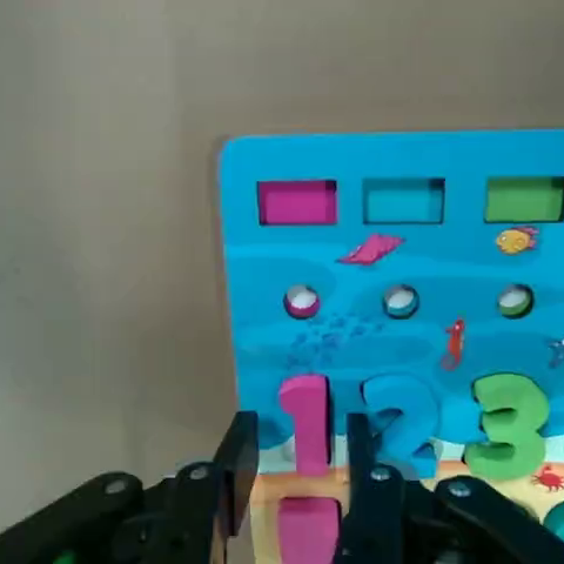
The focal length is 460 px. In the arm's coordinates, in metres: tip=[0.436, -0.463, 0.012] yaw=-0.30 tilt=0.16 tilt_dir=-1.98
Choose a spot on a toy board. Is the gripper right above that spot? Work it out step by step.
Toy board: pixel (481, 290)
Spot straight below the gripper: (304, 430)
Gap right in the image ≈ 0.058 m
Gap up in the image ≈ 0.049 m
Image right, in the arm's axes = (cos(yaw), sin(yaw)) = (cos(-0.30), sin(-0.30)) = (0.955, -0.296)
Image up, in the arm's axes = (-sin(yaw), cos(yaw)) = (0.296, 0.955)
Move = gap right · image right + gap up · image up = 0.058 · (0.955, -0.296) + 0.049 · (0.296, 0.955) = (0.070, 0.030) m
Target = tip + move = (0.436, -0.463) + (0.070, 0.030) = (0.506, -0.433) m
Length of the move = √(0.070² + 0.030²) = 0.076 m
Lined up (within 0.02 m)? 0.076 ≥ 0.02, so no
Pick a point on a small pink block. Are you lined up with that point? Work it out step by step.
Small pink block: pixel (308, 519)
Spot straight below the gripper: (304, 430)
Gap right in the image ≈ 0.001 m
Gap up in the image ≈ -0.040 m
Image right, in the arm's axes = (cos(yaw), sin(yaw)) = (cos(-0.30), sin(-0.30)) = (0.955, -0.296)
Image up, in the arm's axes = (-sin(yaw), cos(yaw)) = (0.296, 0.955)
Move = gap right · image right + gap up · image up = 0.001 · (0.955, -0.296) + (-0.040) · (0.296, 0.955) = (-0.011, -0.038) m
Target = tip + move = (0.436, -0.463) + (-0.011, -0.038) = (0.425, -0.501) m
Length of the move = √((-0.011)² + (-0.038)²) = 0.040 m
Lined up (within 0.02 m)? 0.040 ≥ 0.02, so no
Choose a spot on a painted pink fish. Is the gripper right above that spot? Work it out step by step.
Painted pink fish: pixel (378, 246)
Spot straight below the gripper: (304, 430)
Gap right in the image ≈ 0.025 m
Gap up in the image ≈ 0.064 m
Image right, in the arm's axes = (cos(yaw), sin(yaw)) = (cos(-0.30), sin(-0.30)) = (0.955, -0.296)
Image up, in the arm's axes = (-sin(yaw), cos(yaw)) = (0.296, 0.955)
Move = gap right · image right + gap up · image up = 0.025 · (0.955, -0.296) + 0.064 · (0.296, 0.955) = (0.043, 0.054) m
Target = tip + move = (0.436, -0.463) + (0.043, 0.054) = (0.479, -0.409) m
Length of the move = √(0.043² + 0.054²) = 0.069 m
Lined up (within 0.02 m)? 0.069 ≥ 0.02, so no
